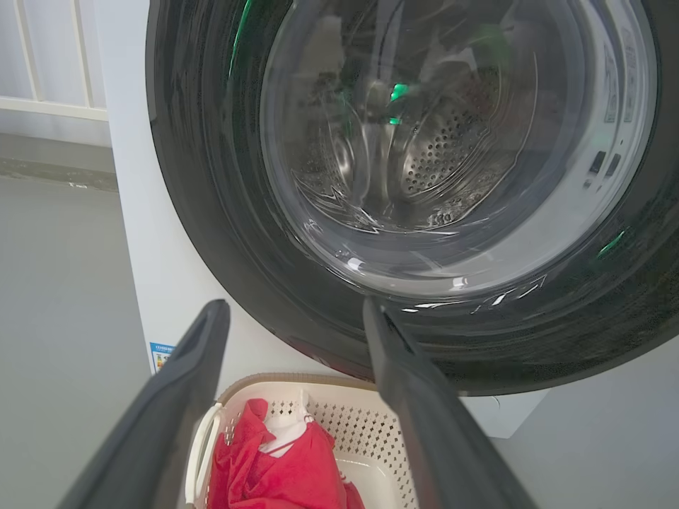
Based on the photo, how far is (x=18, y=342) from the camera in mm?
550

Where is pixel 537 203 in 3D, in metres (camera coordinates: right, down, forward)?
(0.200, -0.053, 0.373)

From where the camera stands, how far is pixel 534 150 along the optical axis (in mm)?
354

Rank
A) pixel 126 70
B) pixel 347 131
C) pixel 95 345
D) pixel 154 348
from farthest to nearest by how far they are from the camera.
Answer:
pixel 95 345
pixel 154 348
pixel 347 131
pixel 126 70

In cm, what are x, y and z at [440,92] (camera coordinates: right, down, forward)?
(9.4, -15.1, 33.0)

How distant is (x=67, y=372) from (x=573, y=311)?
2.291 feet

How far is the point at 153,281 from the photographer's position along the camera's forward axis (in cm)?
40.0

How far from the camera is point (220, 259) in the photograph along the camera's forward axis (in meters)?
0.351

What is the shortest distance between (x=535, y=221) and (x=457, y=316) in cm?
12.7

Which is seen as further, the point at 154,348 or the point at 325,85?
the point at 154,348

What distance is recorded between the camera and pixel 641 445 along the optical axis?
628mm

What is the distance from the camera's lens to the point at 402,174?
1.242 feet

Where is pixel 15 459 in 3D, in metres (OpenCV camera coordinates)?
(-0.421, 0.271, 0.409)

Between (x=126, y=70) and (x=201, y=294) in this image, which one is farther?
(x=201, y=294)

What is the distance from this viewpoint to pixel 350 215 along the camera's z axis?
0.391 metres

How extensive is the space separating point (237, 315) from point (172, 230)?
5.16 inches

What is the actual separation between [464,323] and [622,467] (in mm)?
471

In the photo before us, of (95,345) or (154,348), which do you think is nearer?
(154,348)

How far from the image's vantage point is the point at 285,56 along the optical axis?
287 mm

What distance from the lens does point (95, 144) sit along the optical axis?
1.066m

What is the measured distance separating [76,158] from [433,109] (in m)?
1.155

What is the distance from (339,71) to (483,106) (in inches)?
5.50

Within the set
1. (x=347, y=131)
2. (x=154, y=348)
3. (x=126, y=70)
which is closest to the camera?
(x=126, y=70)
